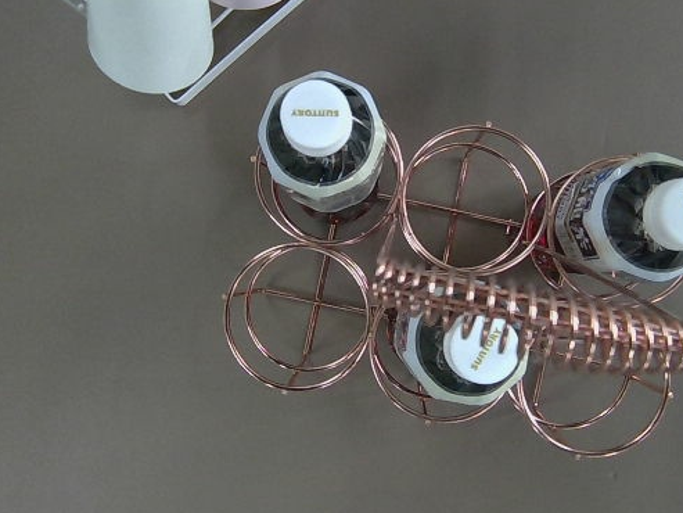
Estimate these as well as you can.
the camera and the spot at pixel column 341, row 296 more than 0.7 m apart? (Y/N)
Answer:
N
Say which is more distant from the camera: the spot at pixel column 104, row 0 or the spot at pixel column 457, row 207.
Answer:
spot at pixel column 457, row 207
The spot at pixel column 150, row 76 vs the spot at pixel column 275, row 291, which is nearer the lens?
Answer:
spot at pixel column 150, row 76
